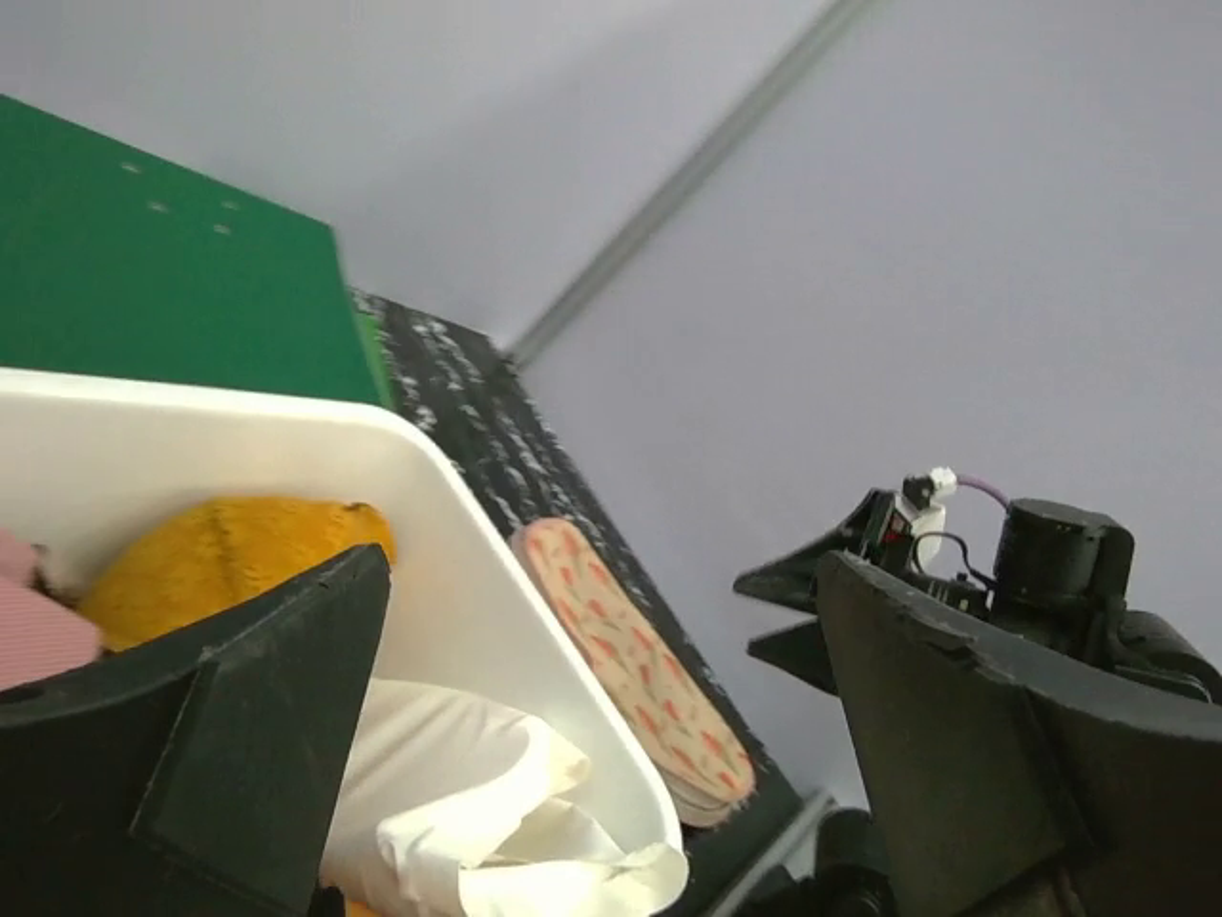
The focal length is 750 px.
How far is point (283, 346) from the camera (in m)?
0.606
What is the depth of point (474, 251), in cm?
94.6
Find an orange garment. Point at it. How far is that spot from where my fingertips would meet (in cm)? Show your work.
Where the fingertips would meet: at (604, 562), depth: about 14.9 cm
Orange garment: at (220, 554), depth: about 29.0 cm
Forward = object depth - fingertip depth = 29.0 - 14.9 = 14.1 cm
Right of the fingertips: about -15.2 cm
Down from the fingertips: about 1.6 cm
Distance = sqrt(forward^2 + right^2 + down^2) = sqrt(14.1^2 + (-15.2)^2 + 1.6^2) = 20.8 cm
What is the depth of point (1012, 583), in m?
0.461
